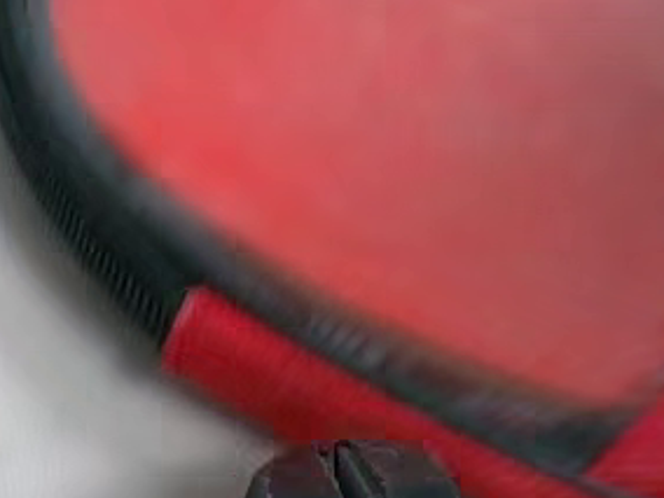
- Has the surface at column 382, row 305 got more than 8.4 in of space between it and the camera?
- No.
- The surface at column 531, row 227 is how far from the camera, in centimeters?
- 14.2 cm.
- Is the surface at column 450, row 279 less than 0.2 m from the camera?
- Yes.
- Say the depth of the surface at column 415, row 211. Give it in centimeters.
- 13.5 cm.
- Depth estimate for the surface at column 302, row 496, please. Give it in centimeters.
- 7.3 cm.
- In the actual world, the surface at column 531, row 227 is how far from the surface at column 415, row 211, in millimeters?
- 19 mm.
